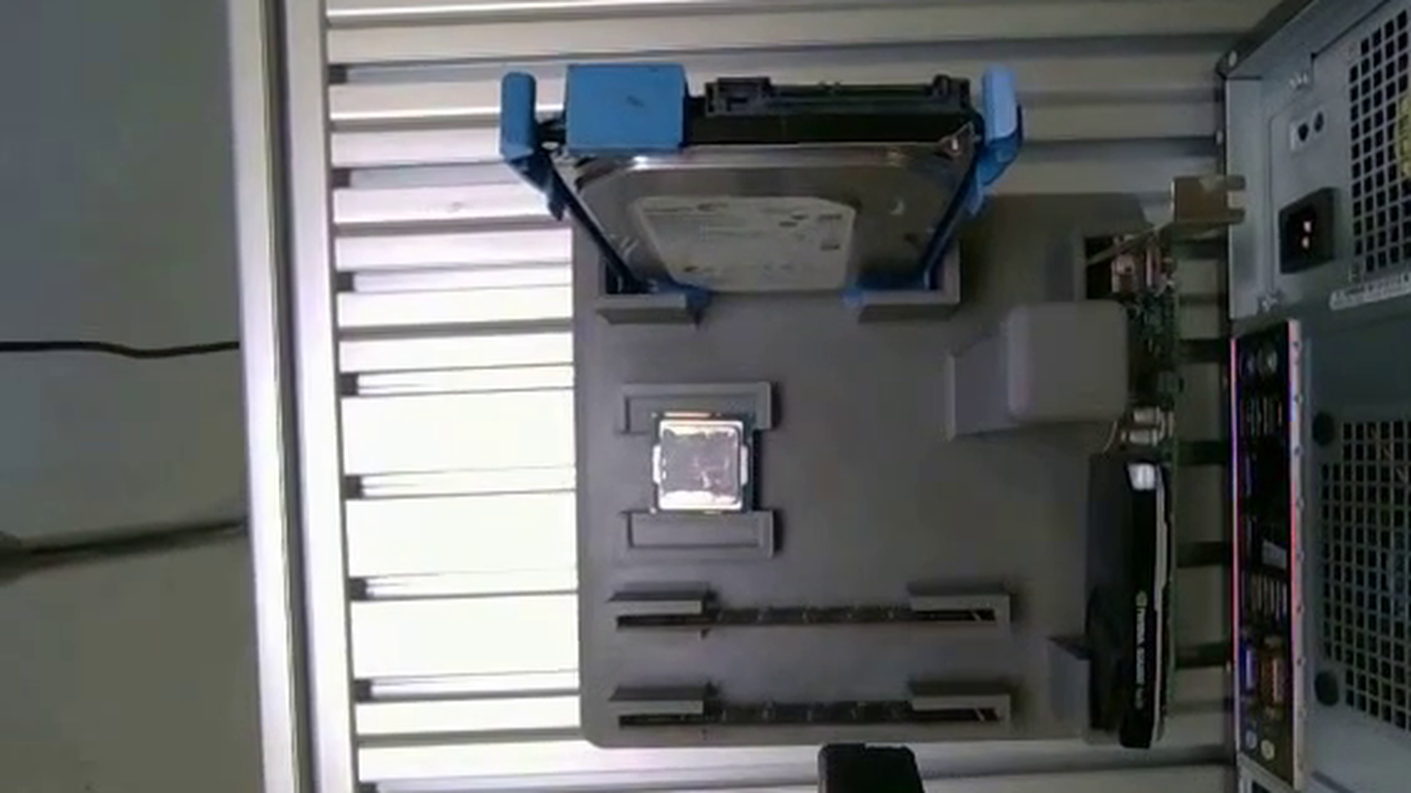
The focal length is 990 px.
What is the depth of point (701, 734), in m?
0.356
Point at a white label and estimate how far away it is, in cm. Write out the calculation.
Pixel: (744, 243)
Edges: (651, 242), (850, 245)
Size in the image = sqrt((850 - 651)**2 + (245 - 242)**2) = 199 px
Physical size ~ 5.9 cm
Distance = focal length * physical size / size in the image = 990 * 5.9 / 199 = 29.4 cm
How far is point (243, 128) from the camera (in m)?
0.371
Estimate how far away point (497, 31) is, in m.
0.374
